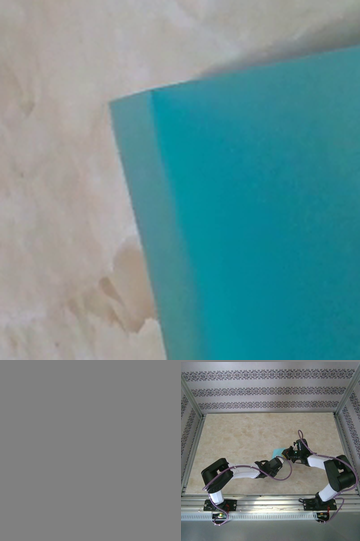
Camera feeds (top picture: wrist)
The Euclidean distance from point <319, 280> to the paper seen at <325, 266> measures 0.4 centimetres.
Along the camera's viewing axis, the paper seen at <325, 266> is 13.3 centimetres out.
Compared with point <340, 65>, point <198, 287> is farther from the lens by 3.8 centimetres.
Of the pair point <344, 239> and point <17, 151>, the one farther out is point <17, 151>.
